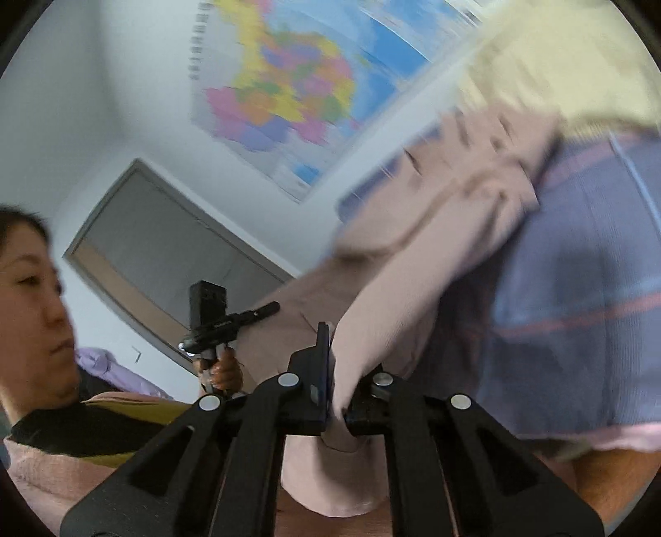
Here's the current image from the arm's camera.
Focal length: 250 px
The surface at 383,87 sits 0.51 m from the camera.
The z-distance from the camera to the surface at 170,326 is 1.49 m.
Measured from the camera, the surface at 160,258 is 1.48 m away.
